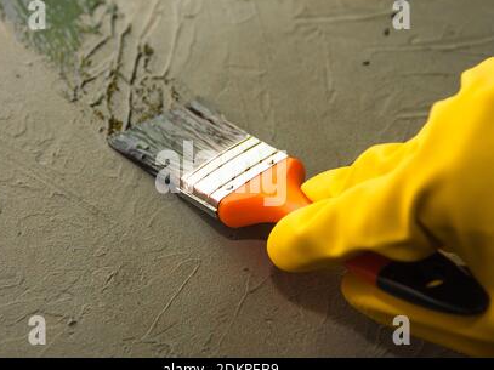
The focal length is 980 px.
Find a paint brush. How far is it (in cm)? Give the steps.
Pixel: (272, 195)
Endpoints: (134, 126), (483, 308)
Size in pixels = √((483 − 134)² + (308 − 126)²) = 394 px
Physical size ≈ 20.4 cm
Distance = focal length × physical size / size in pixels = 980 × 20.4 / 394 = 50.7 cm
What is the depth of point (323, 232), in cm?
45.4
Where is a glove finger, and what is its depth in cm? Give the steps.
Pixel: (352, 227)
Endpoints: (267, 245), (416, 211)
Size in pixels = √((416 − 267)² + (245 − 211)²) = 153 px
Physical size ≈ 6.9 cm
Distance = focal length × physical size / size in pixels = 980 × 6.9 / 153 = 44.2 cm
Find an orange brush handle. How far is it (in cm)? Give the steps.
Pixel: (280, 204)
Endpoints: (242, 186), (384, 265)
Size in pixels = √((384 − 242)² + (265 − 186)²) = 162 px
Physical size ≈ 8.3 cm
Distance = focal length × physical size / size in pixels = 980 × 8.3 / 162 = 50.2 cm
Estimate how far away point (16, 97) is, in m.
0.547
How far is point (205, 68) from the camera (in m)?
0.573
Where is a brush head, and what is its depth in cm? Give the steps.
Pixel: (197, 153)
Endpoints: (111, 136), (284, 158)
Size in pixels = √((284 − 111)² + (158 − 136)²) = 174 px
Physical size ≈ 9.3 cm
Distance = focal length × physical size / size in pixels = 980 × 9.3 / 174 = 52.4 cm
